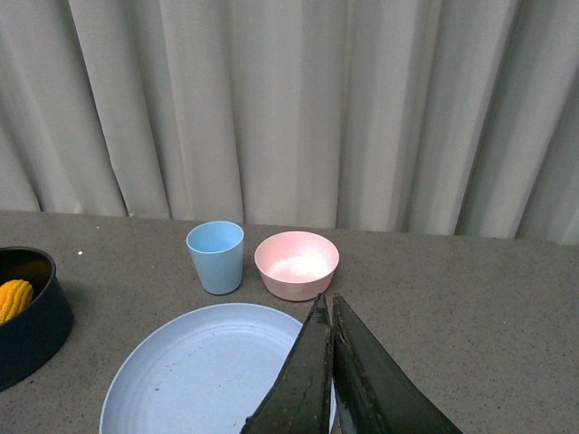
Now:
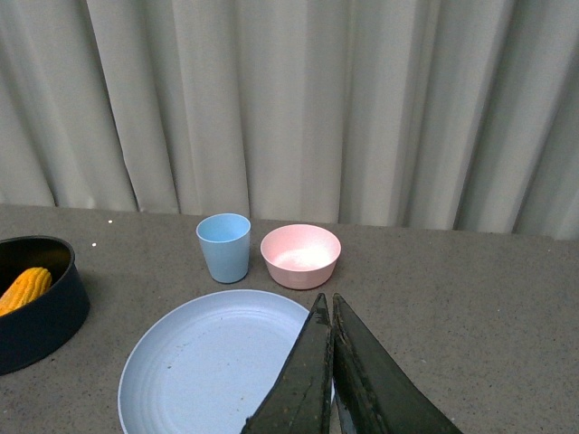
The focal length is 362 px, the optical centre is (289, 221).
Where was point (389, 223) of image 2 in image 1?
[388, 229]
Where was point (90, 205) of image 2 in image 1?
[77, 210]
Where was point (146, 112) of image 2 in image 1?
[133, 114]
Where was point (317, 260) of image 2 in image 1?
[313, 269]
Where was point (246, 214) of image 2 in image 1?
[239, 220]
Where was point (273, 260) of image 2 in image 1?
[268, 270]
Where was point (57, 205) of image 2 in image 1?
[42, 210]
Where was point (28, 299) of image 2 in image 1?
[6, 316]
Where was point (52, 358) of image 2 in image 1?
[32, 380]
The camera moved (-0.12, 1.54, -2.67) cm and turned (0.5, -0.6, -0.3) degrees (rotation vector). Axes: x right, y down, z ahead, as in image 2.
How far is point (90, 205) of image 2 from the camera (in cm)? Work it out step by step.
In image 1: (77, 210)
Lens distortion: small
Without the rotation = (77, 210) rotated by (-0.5, 0.6, 0.3) degrees = (82, 212)
Parallax in x = 82 - 90 = -8 px, too small to triangulate
Estimated depth ≈ 75.1 cm
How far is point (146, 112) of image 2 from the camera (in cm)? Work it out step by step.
In image 1: (133, 114)
Lens distortion: small
Without the rotation = (133, 114) rotated by (-0.5, 0.6, 0.3) degrees = (138, 117)
Parallax in x = 138 - 146 = -8 px, too small to triangulate
Estimated depth ≈ 60.7 cm
